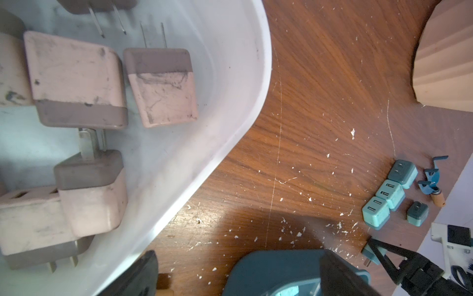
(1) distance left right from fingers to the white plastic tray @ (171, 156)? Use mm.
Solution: left: 57 mm
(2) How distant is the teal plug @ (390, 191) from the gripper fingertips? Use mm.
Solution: about 360 mm
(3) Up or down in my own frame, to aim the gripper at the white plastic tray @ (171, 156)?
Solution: up
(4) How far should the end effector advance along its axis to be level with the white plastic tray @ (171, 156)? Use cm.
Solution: about 6.6 cm
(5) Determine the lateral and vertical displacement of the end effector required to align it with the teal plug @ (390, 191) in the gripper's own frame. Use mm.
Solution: right: 288 mm, down: 108 mm
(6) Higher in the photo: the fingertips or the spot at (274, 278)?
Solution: the fingertips
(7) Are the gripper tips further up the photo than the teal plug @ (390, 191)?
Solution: no
